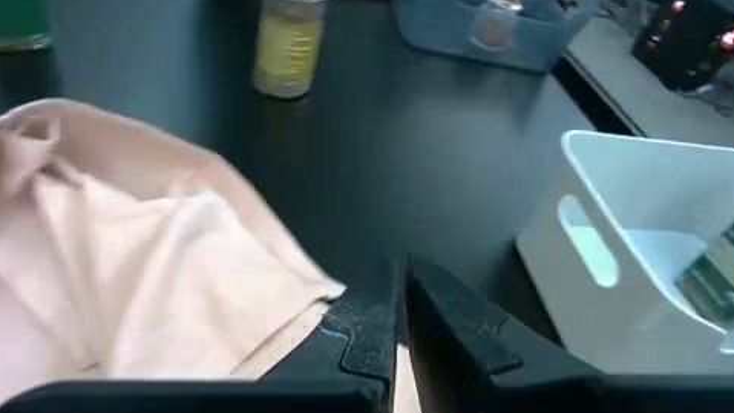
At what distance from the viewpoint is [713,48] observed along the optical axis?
2708 millimetres

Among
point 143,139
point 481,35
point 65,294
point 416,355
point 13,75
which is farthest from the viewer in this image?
point 481,35

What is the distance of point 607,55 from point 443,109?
120.23 inches

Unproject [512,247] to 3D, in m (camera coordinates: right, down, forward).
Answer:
(0.098, 0.027, 0.339)

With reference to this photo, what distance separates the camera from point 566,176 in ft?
0.93

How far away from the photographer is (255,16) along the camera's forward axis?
48.3 cm

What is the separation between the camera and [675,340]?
230 millimetres

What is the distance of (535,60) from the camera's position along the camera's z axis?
535mm

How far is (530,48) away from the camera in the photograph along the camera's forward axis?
523 mm

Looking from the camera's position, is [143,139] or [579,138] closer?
[143,139]

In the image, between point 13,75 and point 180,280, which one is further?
point 13,75

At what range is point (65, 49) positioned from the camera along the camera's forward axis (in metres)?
0.37

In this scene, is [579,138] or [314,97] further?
[314,97]

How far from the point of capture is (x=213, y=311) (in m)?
0.23

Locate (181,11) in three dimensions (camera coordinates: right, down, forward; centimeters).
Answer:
(-17.2, -18.1, 45.3)

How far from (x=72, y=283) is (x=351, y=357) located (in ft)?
0.66

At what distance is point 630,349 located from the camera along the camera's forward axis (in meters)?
0.25

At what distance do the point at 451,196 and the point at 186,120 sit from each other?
0.20 metres

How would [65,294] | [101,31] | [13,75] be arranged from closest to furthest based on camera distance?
[65,294] → [13,75] → [101,31]

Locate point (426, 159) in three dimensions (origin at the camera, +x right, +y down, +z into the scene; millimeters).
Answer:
(46, -36, 386)

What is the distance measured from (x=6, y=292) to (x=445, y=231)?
24.1 centimetres

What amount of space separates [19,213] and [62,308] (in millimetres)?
56

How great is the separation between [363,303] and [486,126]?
39.0 cm
